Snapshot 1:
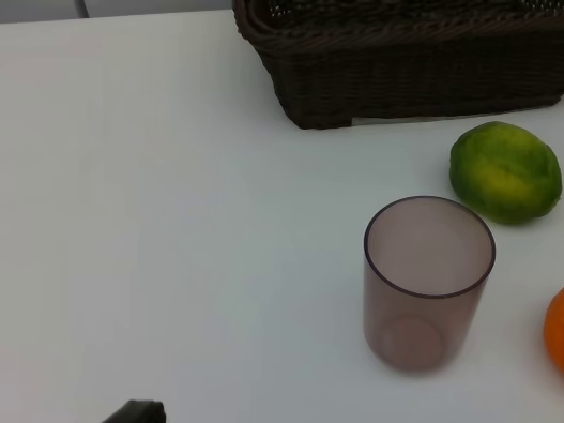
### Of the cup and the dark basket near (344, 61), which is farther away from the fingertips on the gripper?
The dark basket.

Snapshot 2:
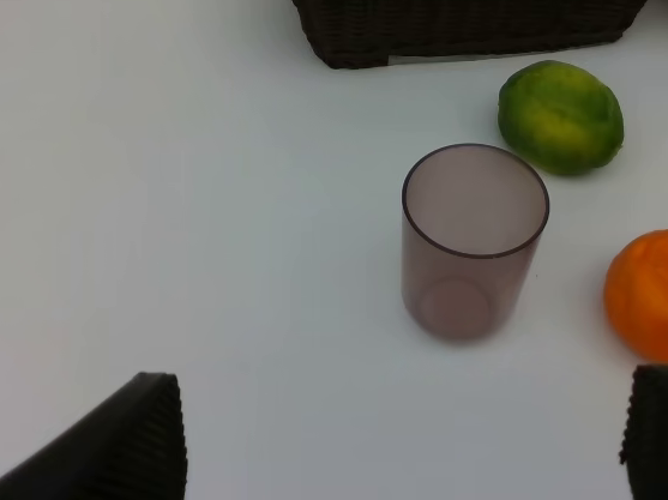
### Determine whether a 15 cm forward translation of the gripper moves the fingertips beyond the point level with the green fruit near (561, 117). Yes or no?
No.

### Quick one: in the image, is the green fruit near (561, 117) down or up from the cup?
Up.

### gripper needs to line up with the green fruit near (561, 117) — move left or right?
Right.

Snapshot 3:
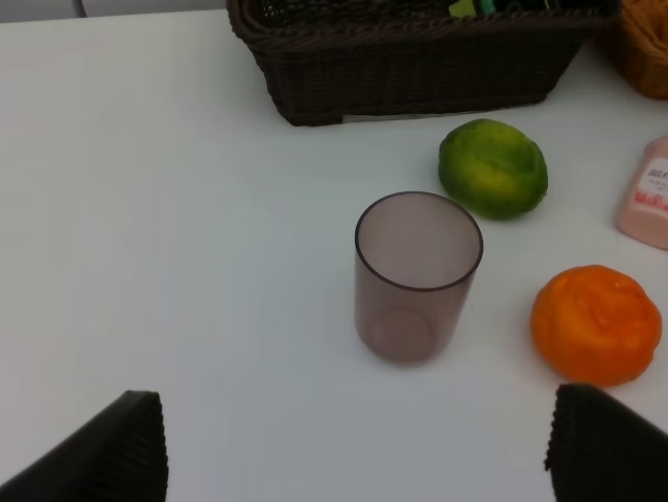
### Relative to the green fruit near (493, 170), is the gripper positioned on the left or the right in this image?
Left.

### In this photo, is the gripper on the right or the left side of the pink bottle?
Left.

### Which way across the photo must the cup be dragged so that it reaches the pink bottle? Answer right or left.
Right.

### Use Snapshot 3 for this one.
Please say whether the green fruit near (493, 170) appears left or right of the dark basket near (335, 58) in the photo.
Right.

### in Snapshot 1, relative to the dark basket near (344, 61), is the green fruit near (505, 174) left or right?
Right.

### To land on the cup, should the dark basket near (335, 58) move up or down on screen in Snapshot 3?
Down.

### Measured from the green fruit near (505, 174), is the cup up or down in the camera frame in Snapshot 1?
Down.

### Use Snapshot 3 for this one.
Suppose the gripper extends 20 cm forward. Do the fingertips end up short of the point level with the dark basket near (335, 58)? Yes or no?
Yes.

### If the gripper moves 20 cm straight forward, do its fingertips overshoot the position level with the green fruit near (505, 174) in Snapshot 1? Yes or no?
No.

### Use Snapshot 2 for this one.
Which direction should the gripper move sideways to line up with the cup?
Right.

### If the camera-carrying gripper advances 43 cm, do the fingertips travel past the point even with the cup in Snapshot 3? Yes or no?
Yes.

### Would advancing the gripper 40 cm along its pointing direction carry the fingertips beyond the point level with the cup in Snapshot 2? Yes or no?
Yes.

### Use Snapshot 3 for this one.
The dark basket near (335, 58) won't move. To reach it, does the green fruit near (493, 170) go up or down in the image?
Up.

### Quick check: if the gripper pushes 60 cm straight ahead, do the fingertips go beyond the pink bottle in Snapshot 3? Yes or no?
Yes.

